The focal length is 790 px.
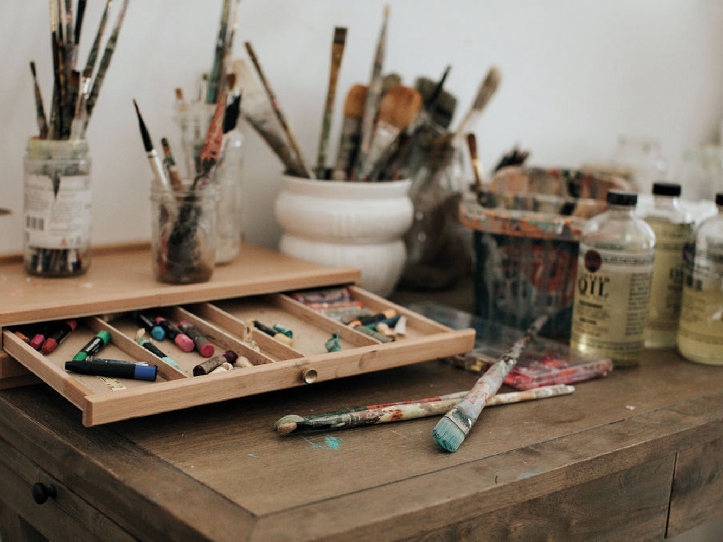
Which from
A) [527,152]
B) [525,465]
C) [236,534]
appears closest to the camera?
[236,534]

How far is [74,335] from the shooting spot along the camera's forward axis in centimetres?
73

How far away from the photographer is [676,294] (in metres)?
0.95

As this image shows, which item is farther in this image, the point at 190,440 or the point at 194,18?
the point at 194,18

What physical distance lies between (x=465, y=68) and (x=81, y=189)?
0.77 metres

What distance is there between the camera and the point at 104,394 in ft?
1.88

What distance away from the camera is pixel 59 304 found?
2.33ft

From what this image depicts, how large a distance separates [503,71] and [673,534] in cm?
92

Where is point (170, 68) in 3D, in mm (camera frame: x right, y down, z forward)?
(-246, -262, 1007)

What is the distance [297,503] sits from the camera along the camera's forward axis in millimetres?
533

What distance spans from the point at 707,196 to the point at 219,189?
43.2 inches

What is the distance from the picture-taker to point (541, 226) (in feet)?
3.07

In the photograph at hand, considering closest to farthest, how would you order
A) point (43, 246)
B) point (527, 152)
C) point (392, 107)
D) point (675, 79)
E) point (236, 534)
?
point (236, 534) < point (43, 246) < point (392, 107) < point (527, 152) < point (675, 79)

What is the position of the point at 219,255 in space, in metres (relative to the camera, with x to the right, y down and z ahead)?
(-0.17, -0.02, 0.93)

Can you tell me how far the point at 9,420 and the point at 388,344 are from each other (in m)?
0.34

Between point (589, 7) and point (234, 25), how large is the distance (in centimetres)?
92

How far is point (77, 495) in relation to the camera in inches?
24.1

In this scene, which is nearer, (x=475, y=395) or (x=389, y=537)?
(x=389, y=537)

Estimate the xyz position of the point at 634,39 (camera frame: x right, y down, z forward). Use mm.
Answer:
(583, -494, 1691)

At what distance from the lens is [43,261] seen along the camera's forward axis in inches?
32.7

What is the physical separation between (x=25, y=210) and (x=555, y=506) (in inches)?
23.8

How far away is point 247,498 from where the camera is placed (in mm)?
534

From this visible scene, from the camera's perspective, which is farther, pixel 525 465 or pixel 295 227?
pixel 295 227
